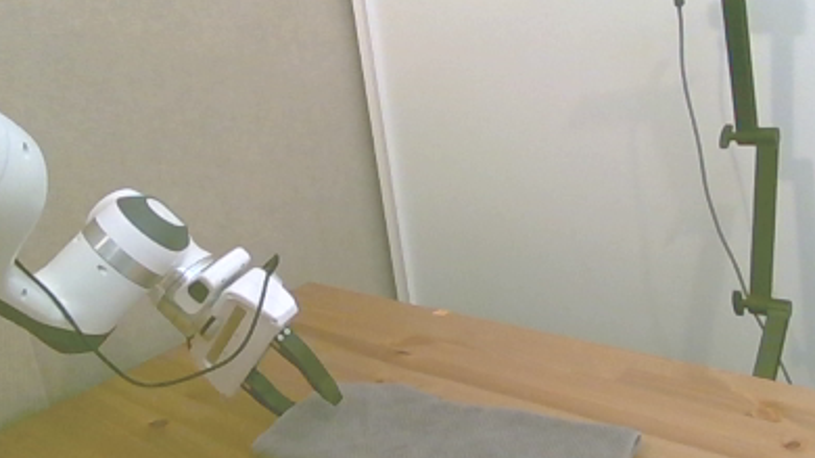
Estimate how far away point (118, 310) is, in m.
0.86
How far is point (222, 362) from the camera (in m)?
0.97
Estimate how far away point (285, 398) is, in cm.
98.1
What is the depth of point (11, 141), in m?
0.65
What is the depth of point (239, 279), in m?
0.89
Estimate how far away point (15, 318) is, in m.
0.78
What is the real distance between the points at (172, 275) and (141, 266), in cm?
7.8
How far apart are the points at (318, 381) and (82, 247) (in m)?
0.28
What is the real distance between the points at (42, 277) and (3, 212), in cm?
20.7
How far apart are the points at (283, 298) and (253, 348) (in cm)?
7.8
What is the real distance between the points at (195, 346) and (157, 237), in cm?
19.4
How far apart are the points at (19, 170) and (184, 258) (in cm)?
29.4
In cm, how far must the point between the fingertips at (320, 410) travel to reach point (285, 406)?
5.3
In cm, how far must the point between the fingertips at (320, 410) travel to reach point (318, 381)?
5.7
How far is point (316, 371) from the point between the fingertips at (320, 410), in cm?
6.2
